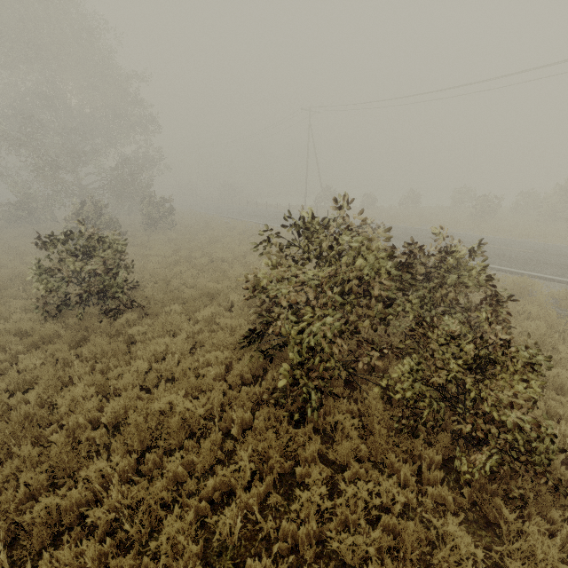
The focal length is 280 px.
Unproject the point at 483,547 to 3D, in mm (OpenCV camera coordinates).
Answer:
(2409, 3181, 3434)

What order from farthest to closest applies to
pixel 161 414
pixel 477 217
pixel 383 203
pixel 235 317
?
pixel 383 203 → pixel 477 217 → pixel 235 317 → pixel 161 414

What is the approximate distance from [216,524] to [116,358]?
4468mm

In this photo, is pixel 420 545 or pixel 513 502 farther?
pixel 513 502

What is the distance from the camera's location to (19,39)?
20438mm

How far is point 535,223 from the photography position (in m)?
21.7

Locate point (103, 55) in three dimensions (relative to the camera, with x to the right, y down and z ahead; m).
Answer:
(-15.06, -19.06, 23.69)

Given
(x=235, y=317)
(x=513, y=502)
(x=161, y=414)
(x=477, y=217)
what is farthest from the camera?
(x=477, y=217)

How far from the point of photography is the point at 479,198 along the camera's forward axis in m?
24.8

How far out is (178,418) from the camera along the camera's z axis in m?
4.61

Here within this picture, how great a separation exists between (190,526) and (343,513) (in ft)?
6.21

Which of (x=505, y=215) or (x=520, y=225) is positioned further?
(x=505, y=215)

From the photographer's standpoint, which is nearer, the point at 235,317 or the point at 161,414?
the point at 161,414

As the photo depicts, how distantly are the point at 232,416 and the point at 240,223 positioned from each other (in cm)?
2085

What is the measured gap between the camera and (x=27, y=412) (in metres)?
5.23

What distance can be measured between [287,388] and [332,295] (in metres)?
2.22

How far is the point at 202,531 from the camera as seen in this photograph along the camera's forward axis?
11.2 ft

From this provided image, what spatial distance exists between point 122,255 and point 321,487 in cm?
936

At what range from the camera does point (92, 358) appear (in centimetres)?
686

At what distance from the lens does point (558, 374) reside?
5.64m

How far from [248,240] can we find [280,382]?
53.0 feet

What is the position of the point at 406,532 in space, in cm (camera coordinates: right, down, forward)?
(144, 292, 333)
